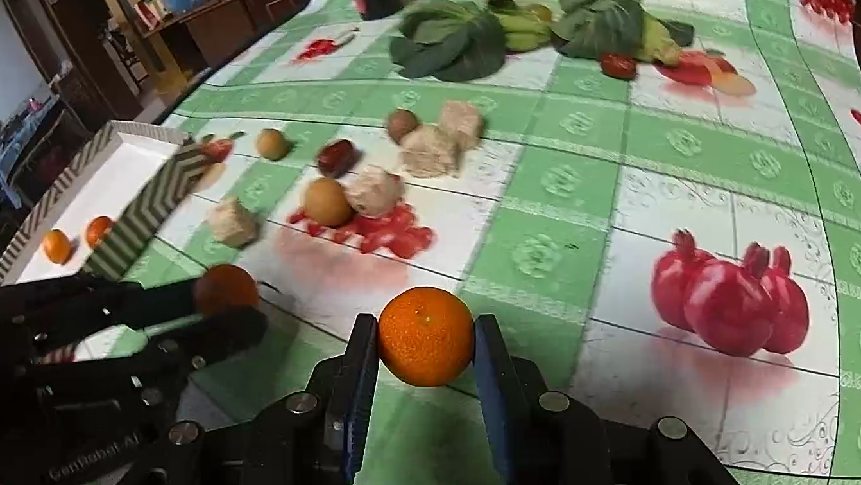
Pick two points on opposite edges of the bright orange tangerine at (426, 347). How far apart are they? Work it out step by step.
True span ≈ 3.0 cm
Endpoints: (426, 286), (426, 387)
Span in the image = 387 − 286 = 101 px
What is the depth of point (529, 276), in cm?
17.1
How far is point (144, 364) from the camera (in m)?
0.102
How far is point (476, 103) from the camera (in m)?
0.263
